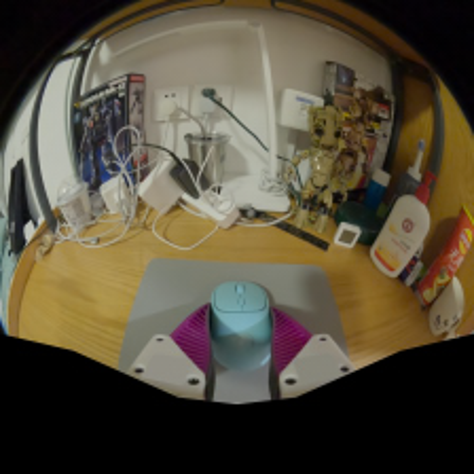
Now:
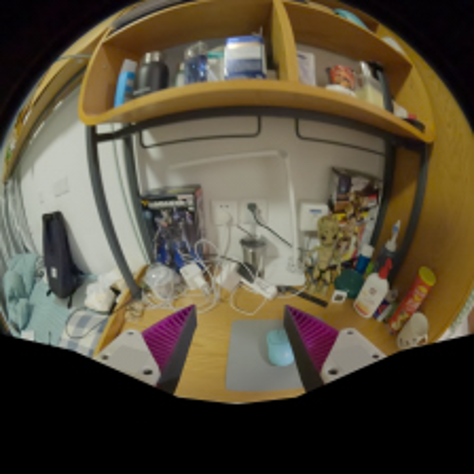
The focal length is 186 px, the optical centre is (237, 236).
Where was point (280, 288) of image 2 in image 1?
[245, 212]
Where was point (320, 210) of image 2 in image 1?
[312, 101]
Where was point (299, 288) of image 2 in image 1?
[278, 216]
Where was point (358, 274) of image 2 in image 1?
[370, 211]
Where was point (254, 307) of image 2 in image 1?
[196, 239]
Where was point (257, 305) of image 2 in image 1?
[200, 236]
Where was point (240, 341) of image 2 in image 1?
[154, 300]
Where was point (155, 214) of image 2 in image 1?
[83, 114]
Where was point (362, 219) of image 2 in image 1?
[373, 130]
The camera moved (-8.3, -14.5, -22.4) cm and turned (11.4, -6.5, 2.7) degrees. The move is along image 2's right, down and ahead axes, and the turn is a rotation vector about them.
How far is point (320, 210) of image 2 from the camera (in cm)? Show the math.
Same point in image 1: (312, 101)
Lens distortion: too large to triangulate
Depth by eye: about 53.4 cm
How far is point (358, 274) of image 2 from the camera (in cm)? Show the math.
Same point in image 1: (370, 211)
Lens distortion: too large to triangulate
Depth by eye: about 54.7 cm
